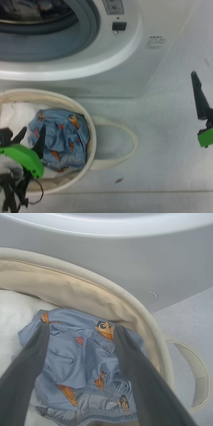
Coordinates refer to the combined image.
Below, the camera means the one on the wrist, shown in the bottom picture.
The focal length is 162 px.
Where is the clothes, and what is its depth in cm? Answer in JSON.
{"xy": [77, 361], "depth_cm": 23.2}
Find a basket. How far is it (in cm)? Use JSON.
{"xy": [74, 272], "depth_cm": 22.3}
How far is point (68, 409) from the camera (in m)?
0.228
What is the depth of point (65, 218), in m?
0.194
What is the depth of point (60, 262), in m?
0.219
